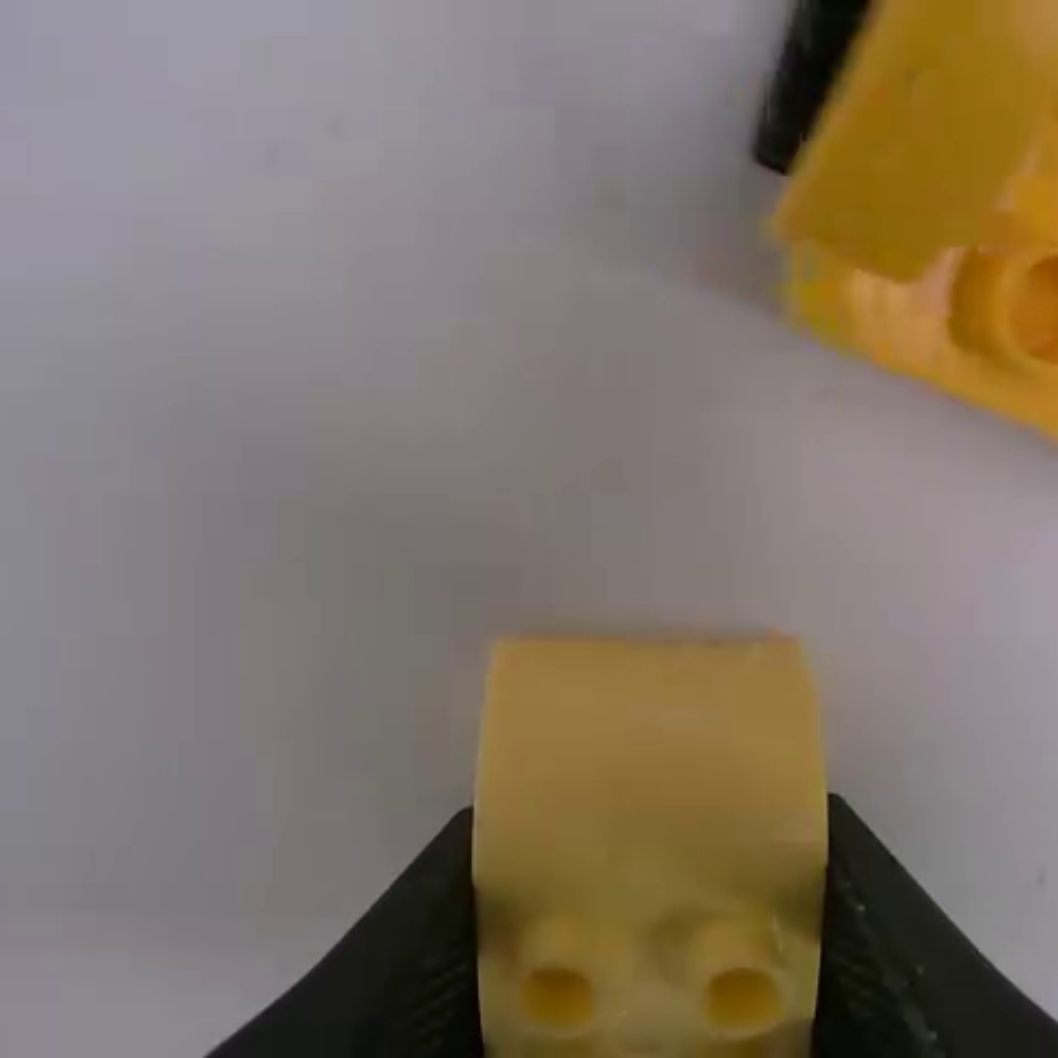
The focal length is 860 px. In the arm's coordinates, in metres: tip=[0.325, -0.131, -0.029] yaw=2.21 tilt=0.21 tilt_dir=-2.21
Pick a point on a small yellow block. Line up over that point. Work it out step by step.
Small yellow block: at (649, 772)
Going straight down, the gripper lands at: (649, 849)
Error right in the image: about 0.001 m
Error up in the image: about 0.018 m
Image right, in the arm's axes = (cos(yaw), sin(yaw)) = (cos(2.21), sin(2.21)) = (-0.597, 0.803)
Image up, in the arm's axes = (-sin(yaw), cos(yaw)) = (-0.803, -0.597)
Move = error right * image right + error up * image up = 0.001 * (-0.597, 0.803) + 0.018 * (-0.803, -0.597) = (-0.015, -0.010) m
New position = tip + move = (0.325, -0.131) + (-0.015, -0.010) = (0.310, -0.141) m
Distance to move = sqrt((-0.015)^2 + (-0.010)^2) = 0.018 m
Lined up before moving (within 0.02 m)? 0.018 < 0.02, so yes
